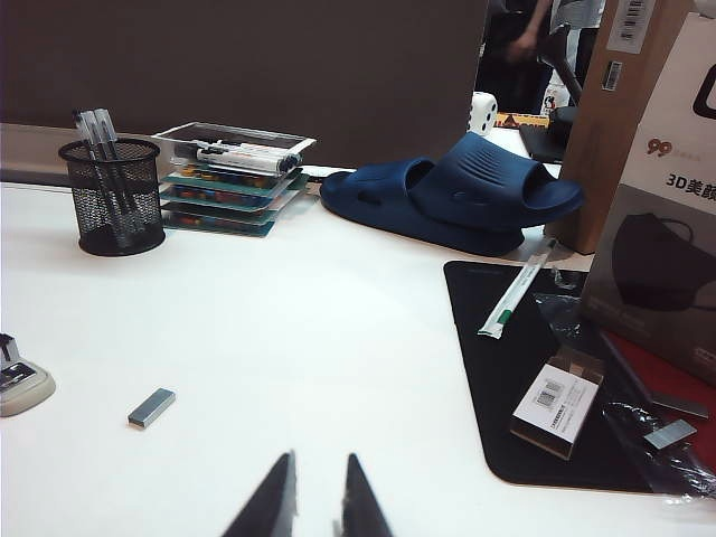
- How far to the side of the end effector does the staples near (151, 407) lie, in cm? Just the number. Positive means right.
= -13.0
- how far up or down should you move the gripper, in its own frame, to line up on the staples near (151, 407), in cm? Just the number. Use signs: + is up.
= -16.4
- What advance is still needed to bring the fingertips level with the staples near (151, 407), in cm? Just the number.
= 16.5
